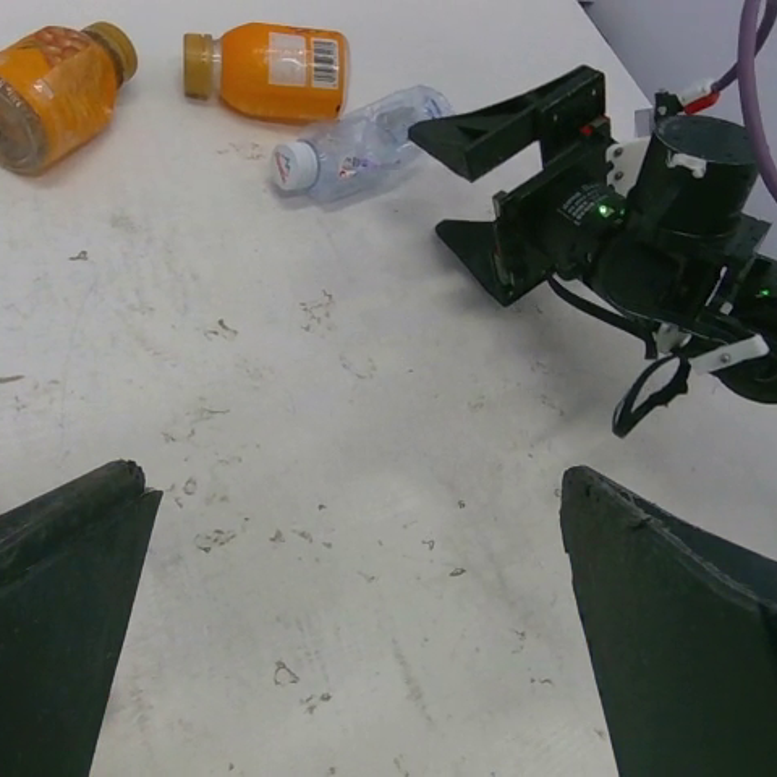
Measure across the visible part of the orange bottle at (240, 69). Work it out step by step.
Physical span ≈ 11.5 cm
Edges: (183, 65), (346, 77)
Span in pixels = √((346 − 183)² + (77 − 65)²) = 163 px
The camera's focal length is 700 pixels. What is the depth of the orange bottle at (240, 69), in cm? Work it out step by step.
Distance from the camera = focal length × physical span ÷ span in pixels = 700 × 11.5 ÷ 163 = 49.4 cm
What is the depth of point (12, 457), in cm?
35.7
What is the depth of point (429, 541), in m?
0.427
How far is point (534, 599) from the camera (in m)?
0.437
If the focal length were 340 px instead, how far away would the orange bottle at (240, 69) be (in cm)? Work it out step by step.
Distance from the camera = focal length × physical span ÷ span in pixels = 340 × 11.5 ÷ 163 = 24.0 cm
